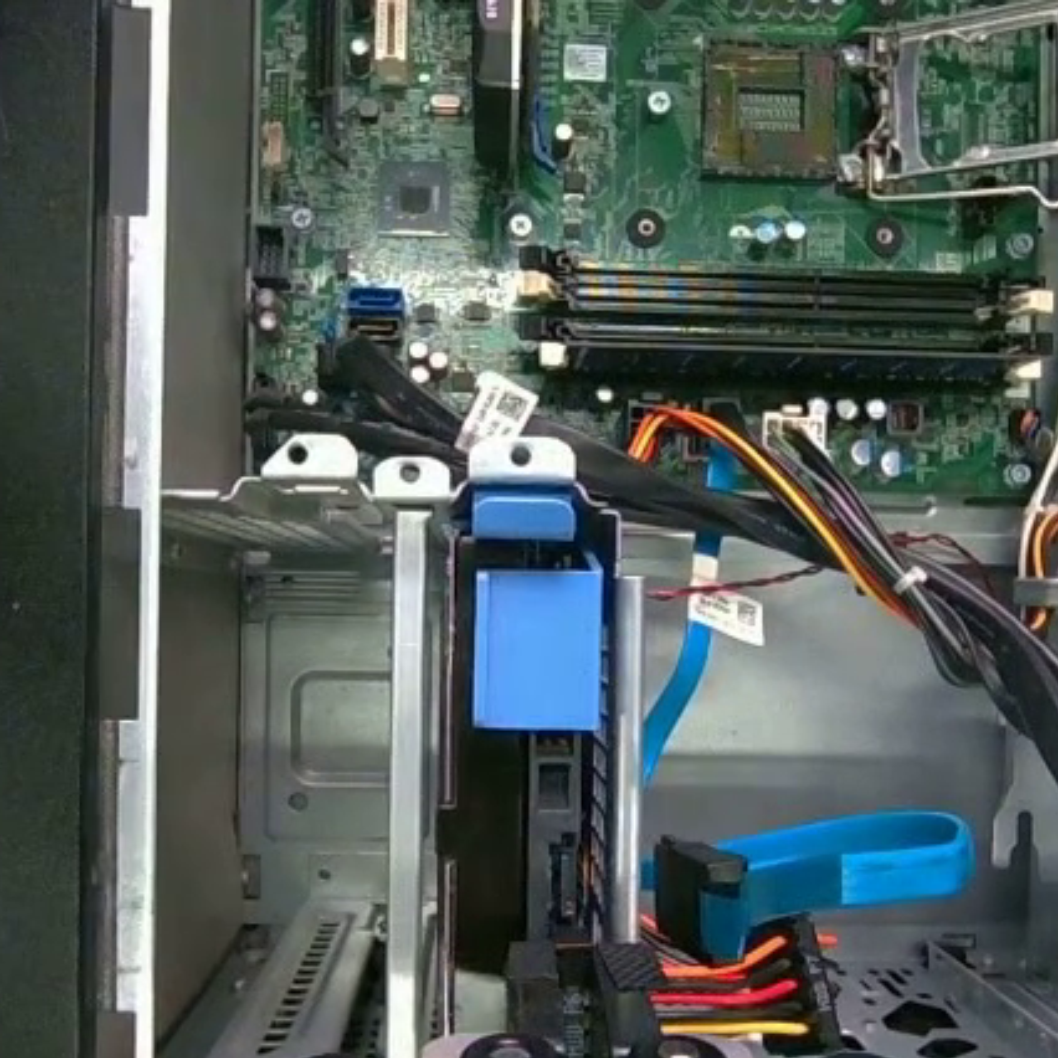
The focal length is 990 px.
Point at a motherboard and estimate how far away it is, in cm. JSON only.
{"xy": [594, 204], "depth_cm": 30.6}
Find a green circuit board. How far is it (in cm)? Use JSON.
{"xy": [383, 199], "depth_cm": 30.2}
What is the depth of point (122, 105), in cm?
14.8
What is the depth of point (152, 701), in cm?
15.1
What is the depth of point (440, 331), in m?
0.302
